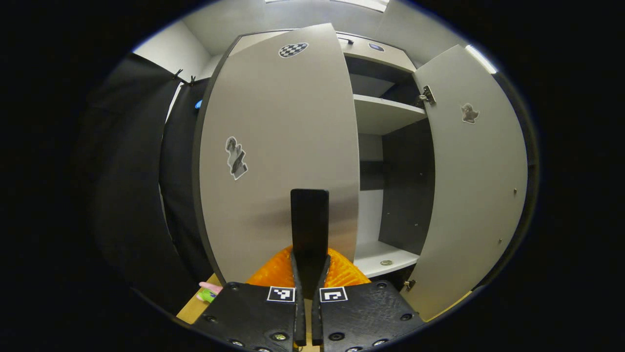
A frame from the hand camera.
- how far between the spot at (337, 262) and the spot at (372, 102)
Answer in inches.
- It comes to 11.2 inches.
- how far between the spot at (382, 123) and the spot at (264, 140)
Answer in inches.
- It comes to 12.5 inches.
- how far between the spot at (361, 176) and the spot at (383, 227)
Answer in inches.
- It comes to 8.8 inches.
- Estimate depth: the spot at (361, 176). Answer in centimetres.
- I'd say 50.6 centimetres.
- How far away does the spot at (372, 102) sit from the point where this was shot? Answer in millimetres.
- I'd estimate 240 millimetres.
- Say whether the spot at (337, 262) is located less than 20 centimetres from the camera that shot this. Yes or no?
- Yes
